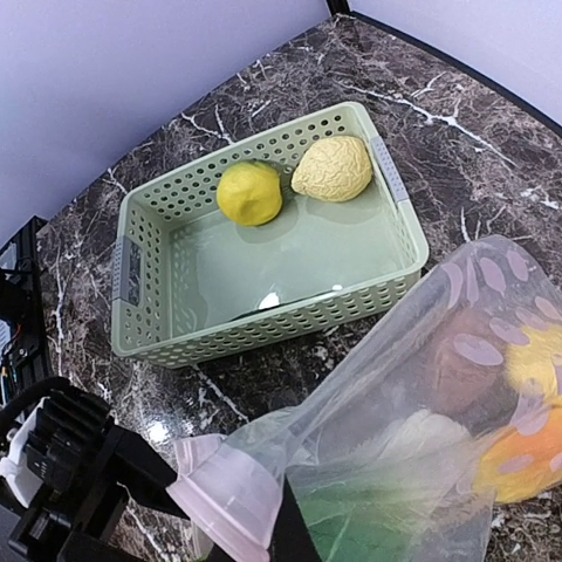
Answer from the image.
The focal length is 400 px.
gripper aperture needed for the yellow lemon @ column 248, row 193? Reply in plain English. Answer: About 6.7 centimetres, judging by the image.
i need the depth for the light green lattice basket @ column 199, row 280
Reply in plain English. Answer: Looks like 46.1 centimetres.
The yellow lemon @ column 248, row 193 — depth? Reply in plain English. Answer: It's 40.7 centimetres away.
